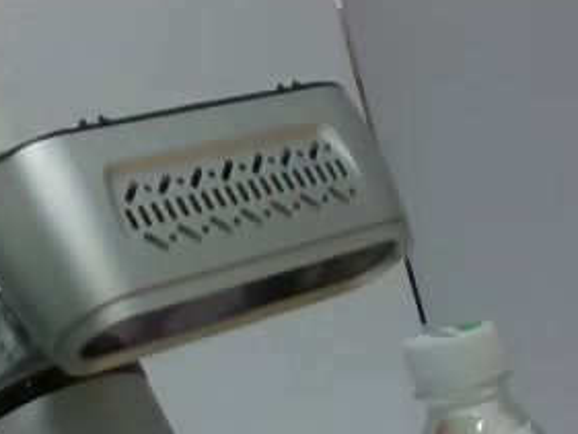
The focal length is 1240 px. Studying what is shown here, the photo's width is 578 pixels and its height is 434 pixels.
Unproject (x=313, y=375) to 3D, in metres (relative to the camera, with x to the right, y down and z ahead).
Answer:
(0.019, 0.122, 0.952)

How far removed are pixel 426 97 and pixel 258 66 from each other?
5.19 inches

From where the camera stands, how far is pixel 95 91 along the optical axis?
0.899 metres

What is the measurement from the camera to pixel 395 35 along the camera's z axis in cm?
92.2

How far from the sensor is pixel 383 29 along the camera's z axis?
0.936 meters

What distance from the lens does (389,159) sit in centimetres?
97.2

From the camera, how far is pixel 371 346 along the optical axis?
3.189 feet

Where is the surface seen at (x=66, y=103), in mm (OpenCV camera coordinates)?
(-159, -81, 890)

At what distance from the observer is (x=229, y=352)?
927 mm

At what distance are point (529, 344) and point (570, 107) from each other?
18.2 centimetres

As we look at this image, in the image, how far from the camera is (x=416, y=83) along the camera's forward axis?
917 mm

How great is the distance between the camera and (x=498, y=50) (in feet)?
2.715

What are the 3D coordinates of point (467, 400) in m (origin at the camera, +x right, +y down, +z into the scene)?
(0.059, 0.060, 0.411)

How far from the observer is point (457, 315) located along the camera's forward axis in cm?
94.7
